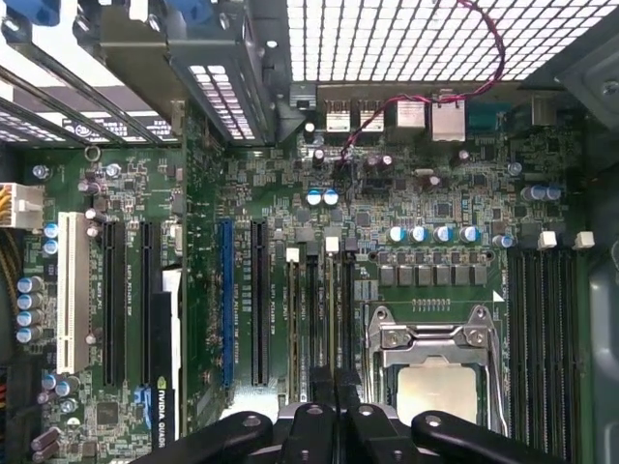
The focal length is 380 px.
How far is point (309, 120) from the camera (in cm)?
21.1
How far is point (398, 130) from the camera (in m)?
0.196
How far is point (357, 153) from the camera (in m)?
0.217
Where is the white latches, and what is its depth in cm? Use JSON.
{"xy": [331, 245], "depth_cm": 19.8}
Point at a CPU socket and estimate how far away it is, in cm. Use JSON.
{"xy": [435, 382], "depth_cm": 20.7}
